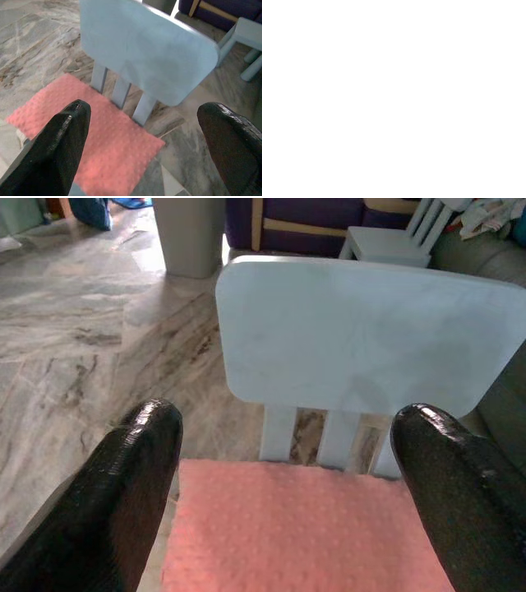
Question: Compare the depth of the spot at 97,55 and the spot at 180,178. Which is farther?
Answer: the spot at 180,178

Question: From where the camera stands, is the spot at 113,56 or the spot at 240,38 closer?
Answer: the spot at 113,56

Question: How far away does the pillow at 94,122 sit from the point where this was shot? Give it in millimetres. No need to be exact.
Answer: 463 millimeters

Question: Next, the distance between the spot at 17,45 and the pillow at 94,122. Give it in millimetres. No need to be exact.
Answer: 1040 millimeters

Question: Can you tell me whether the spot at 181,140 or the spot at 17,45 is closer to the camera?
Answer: the spot at 181,140

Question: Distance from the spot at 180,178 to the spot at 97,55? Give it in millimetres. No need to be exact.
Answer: 680 millimeters

